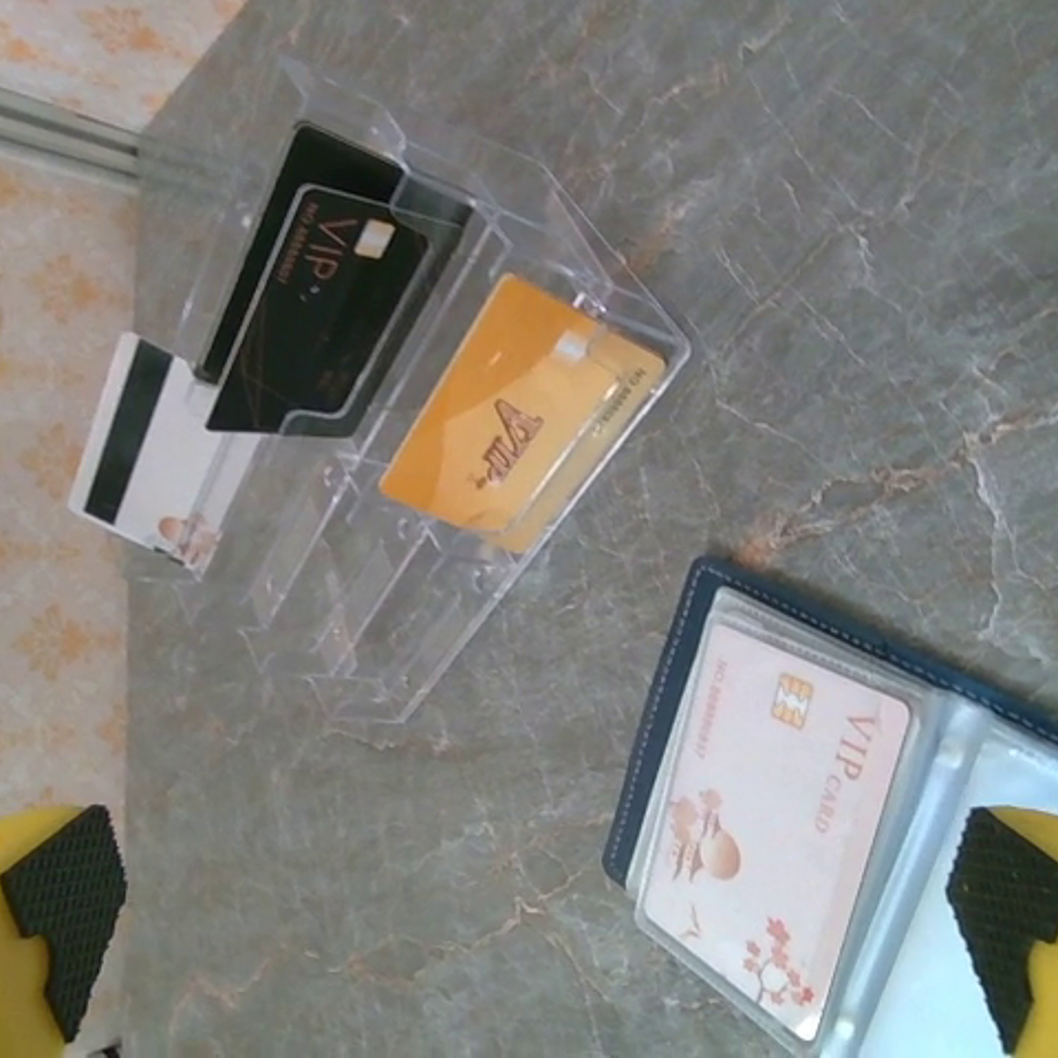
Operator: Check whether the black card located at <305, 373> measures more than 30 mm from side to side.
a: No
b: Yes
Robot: b
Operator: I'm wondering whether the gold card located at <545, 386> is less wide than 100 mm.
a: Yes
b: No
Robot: a
